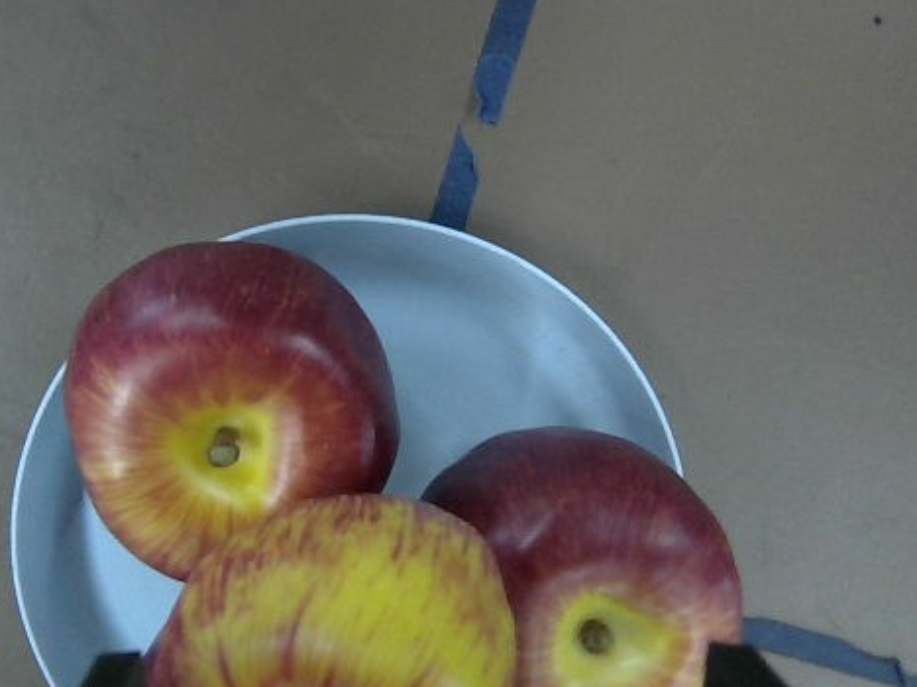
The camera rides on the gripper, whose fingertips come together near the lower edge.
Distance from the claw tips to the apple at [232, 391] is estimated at 6.5 cm.
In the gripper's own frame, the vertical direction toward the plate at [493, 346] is up.
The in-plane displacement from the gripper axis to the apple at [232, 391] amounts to 3.6 cm to the left and 4.6 cm up.
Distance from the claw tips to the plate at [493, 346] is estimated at 10.9 cm.
